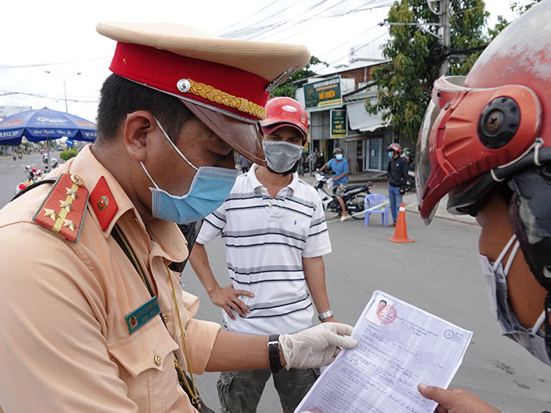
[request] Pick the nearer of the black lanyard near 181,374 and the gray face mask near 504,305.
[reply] the gray face mask
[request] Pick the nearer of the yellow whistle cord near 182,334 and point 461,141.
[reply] point 461,141
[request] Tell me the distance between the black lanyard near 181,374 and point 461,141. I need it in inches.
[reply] 19.0 in
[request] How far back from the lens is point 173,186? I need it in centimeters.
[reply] 72.4 cm
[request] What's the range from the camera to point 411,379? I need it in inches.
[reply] 30.5 in
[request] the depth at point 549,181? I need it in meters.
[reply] 0.478 m
